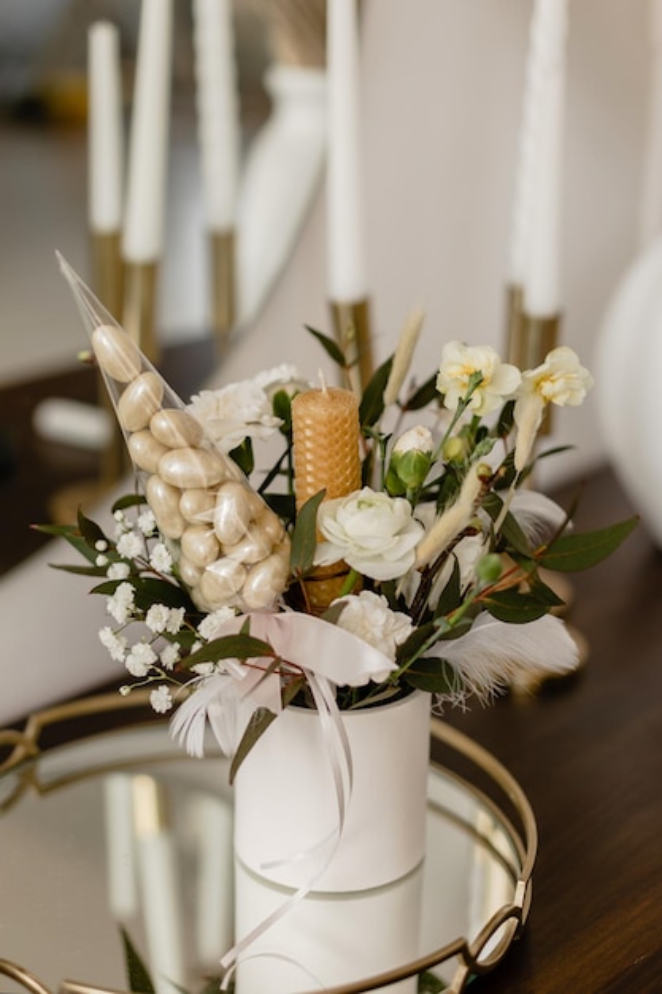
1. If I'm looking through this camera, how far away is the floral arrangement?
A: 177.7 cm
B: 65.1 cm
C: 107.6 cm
C: 107.6 cm
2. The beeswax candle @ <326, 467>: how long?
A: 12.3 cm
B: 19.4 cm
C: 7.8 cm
A: 12.3 cm
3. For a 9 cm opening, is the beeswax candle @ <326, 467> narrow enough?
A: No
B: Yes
B: Yes
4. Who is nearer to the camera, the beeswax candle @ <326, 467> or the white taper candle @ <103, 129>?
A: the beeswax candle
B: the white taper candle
A: the beeswax candle
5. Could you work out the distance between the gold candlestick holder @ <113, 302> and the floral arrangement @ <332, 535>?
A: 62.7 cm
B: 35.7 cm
B: 35.7 cm
